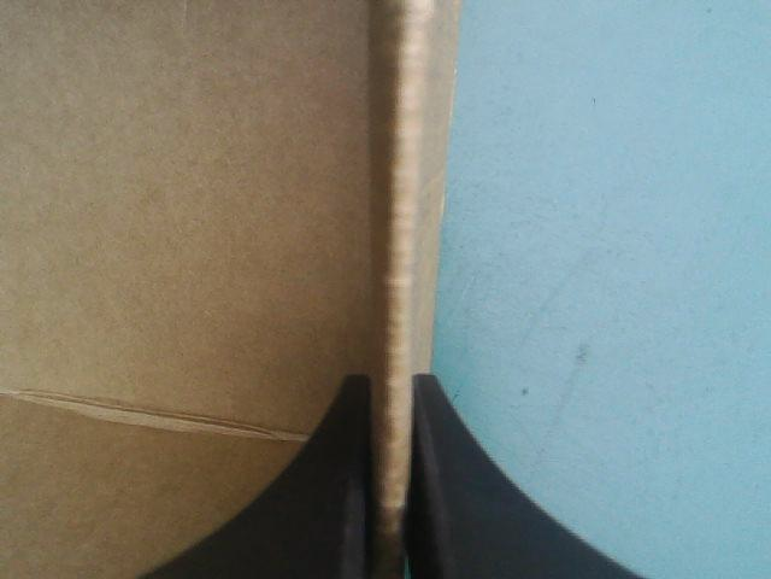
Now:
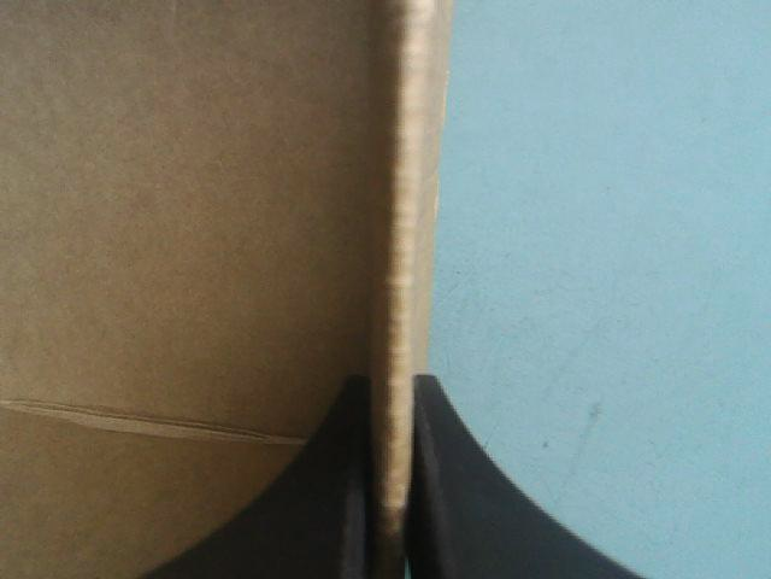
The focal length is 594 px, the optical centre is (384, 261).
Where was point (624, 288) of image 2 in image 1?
[616, 215]
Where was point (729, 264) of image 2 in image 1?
[745, 179]
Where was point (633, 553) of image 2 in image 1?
[628, 507]
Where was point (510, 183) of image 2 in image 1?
[481, 106]
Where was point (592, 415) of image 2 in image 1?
[579, 358]
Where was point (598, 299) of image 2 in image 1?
[585, 229]
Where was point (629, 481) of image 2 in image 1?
[623, 429]
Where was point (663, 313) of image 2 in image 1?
[663, 240]
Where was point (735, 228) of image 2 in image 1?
[753, 136]
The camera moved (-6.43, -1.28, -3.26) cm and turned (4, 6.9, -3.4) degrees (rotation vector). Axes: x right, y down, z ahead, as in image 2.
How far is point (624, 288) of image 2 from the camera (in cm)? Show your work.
Match in image 1: (616, 215)
Lens distortion: small
Corrected for the turn = (616, 215) rotated by (-4, -6.9, 3.4) degrees = (537, 269)
Disparity in x = 537 − 624 = -87 px
Pixels from centre = 537 − 384 = 153 px
Depth = (focal length × move right − pixels from centre × move ahead) ÷ disparity = (594 × (-6.43) − 153 × (-3.26)) ÷ (-87) = (-3819.42 − (-498.78)) ÷ (-87) = -3320.64 ÷ (-87) = 38.2 cm
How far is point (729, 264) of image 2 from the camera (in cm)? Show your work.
Match in image 1: (745, 179)
Lens distortion: small
Corrected for the turn = (745, 179) rotated by (-4, -6.9, 3.4) degrees = (654, 243)
Disparity in x = 654 − 729 = -75 px
Pixels from centre = 654 − 384 = 270 px
Depth = (focal length × move right − pixels from centre × move ahead) ÷ disparity = (594 × (-6.43) − 270 × (-3.26)) ÷ (-75) = (-3819.42 − (-880.2)) ÷ (-75) = -2939.22 ÷ (-75) = 39.2 cm
